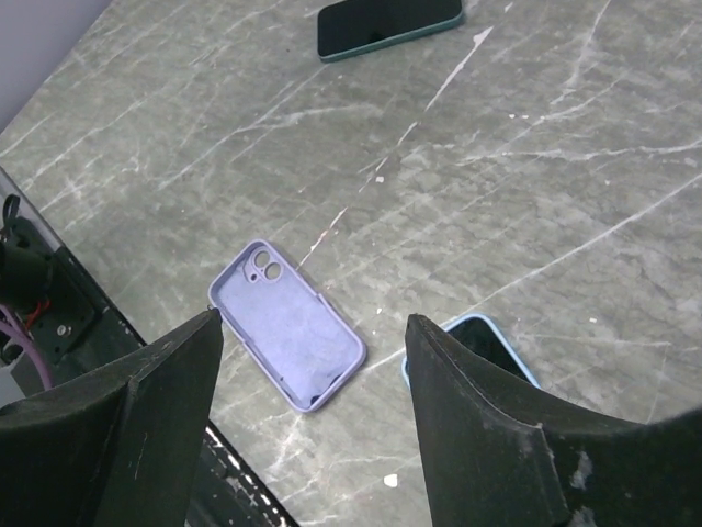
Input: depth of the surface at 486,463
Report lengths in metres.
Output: ~0.072 metres.
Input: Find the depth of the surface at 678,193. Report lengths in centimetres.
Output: ~34.7 centimetres.
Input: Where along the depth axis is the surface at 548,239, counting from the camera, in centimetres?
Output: ~36.5 centimetres.
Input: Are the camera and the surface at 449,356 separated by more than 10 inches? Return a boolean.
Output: False
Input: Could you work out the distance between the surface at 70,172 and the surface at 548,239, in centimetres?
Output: ~53.5 centimetres.
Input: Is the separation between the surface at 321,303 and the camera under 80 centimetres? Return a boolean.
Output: True
